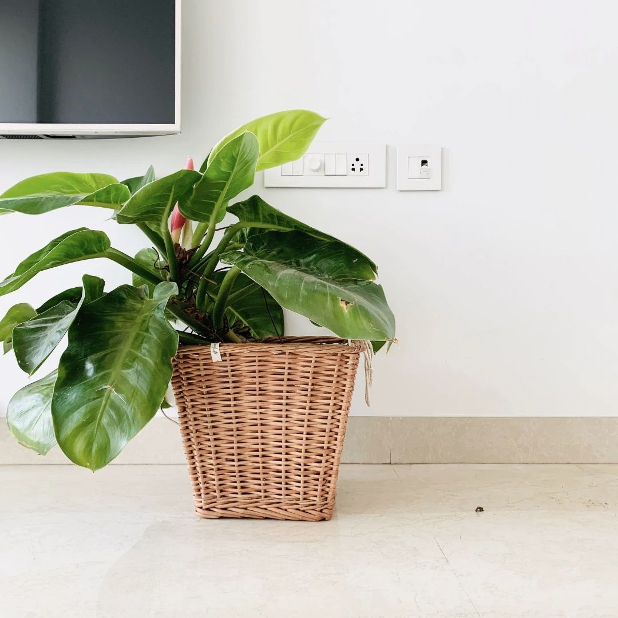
[request] depth from camera for the white switch plate at (324, 175)
(Unit: m)
[reply] Roughly 1.76 m
[request] Judging from the image, how far is the wicker basket planter at (266, 426) from the white switch plate at (324, 175) (m)?
[reply] Roughly 0.60 m
[request] What depth does the camera see the basket rim at (m)?
[reply] Roughly 1.36 m
[request] What distance separates the large green leaf at (113, 372) from the camera (m)?
[reply] Roughly 1.23 m
[request] Find which of the surface at (515, 450) and the wicker basket planter lies farther from the camera.
[reply] The surface at (515, 450)
[request] Tell me the distance from the camera to the surface at (129, 334). (Unit: m)
[reply] Roughly 1.27 m
[request] How far does the camera sit from the surface at (284, 293) (m)?
[reply] Roughly 1.25 m
[request] The surface at (133, 374) is how far from the camera (m)?
[reply] Roughly 1.23 m
